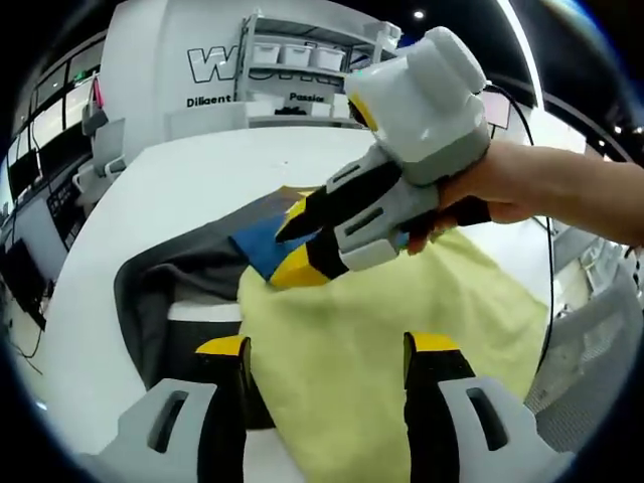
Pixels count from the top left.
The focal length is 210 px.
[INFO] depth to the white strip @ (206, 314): 16 cm.
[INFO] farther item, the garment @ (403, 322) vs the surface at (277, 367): The garment @ (403, 322).
